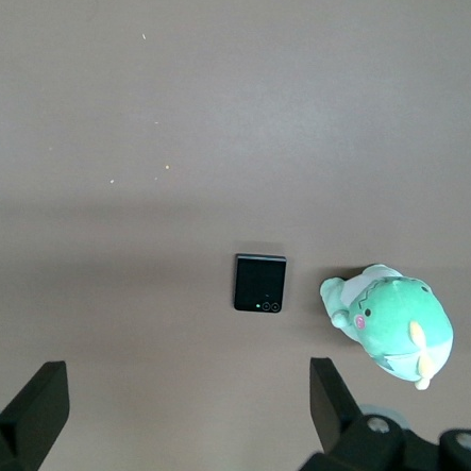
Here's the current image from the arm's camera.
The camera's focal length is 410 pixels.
If this photo were mirrored horizontally, which would appear on the left, the green plush toy or the black phone? Answer: The green plush toy
The gripper is over the black phone and must go to the green plush toy. Which way across the image should it move, right or left? Answer: Right
